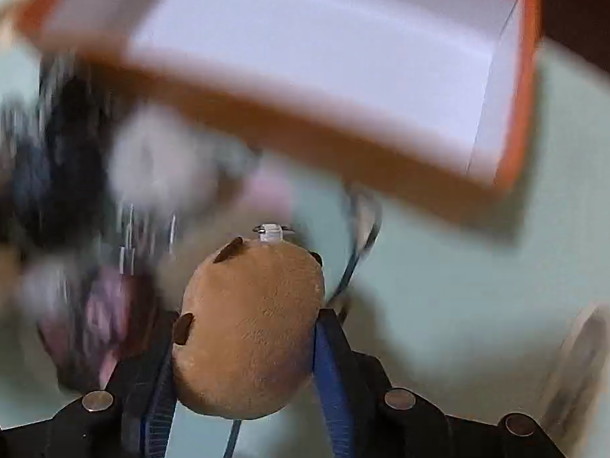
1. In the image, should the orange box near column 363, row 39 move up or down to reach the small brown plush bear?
down
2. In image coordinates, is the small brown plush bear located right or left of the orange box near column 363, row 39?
left
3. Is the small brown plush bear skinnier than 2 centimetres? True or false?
false
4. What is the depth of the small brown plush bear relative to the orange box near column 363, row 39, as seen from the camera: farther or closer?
closer
